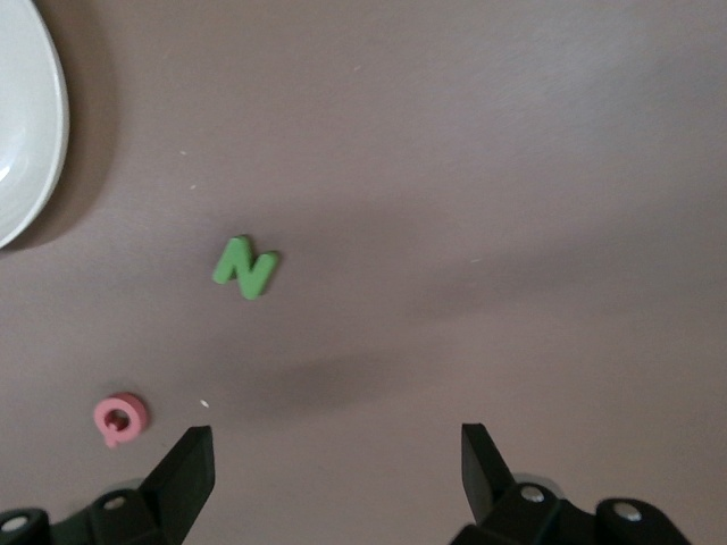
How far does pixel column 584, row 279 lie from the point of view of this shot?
26.4 cm
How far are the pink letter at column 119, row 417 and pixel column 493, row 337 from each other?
25.9 cm
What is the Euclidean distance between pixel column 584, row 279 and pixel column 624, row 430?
10.8 cm
